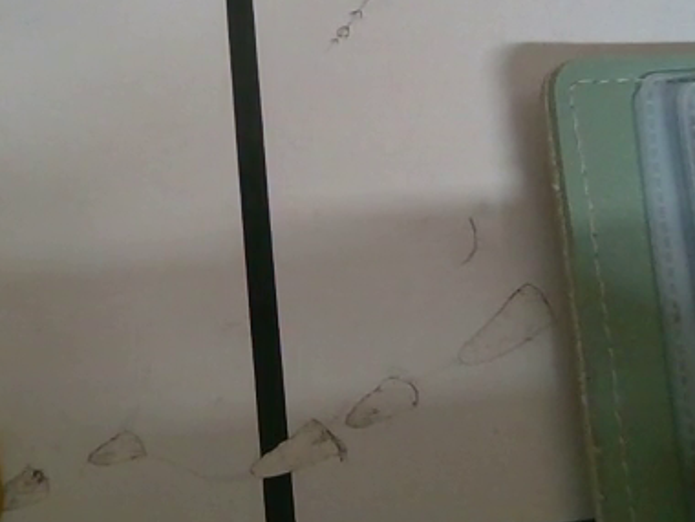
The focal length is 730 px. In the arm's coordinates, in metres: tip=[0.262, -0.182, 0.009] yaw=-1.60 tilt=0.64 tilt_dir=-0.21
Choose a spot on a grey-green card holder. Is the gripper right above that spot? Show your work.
Grey-green card holder: at (602, 297)
Going straight down, the gripper lands at: (339, 447)
Error right in the image ≈ 0.035 m
Error up in the image ≈ 0.020 m
Image right, in the arm's axes = (cos(yaw), sin(yaw)) = (cos(-1.60), sin(-1.60)) = (-0.029, -1.000)
Image up, in the arm's axes = (-sin(yaw), cos(yaw)) = (1.000, -0.029)
Move = error right * image right + error up * image up = 0.035 * (-0.029, -1.000) + 0.020 * (1.000, -0.029) = (0.019, -0.036) m
New position = tip + move = (0.262, -0.182) + (0.019, -0.036) = (0.281, -0.218) m
Length of the move = sqrt(0.019^2 + (-0.036)^2) = 0.041 m
Lined up (within 0.02 m)? 0.041 >= 0.02, so no
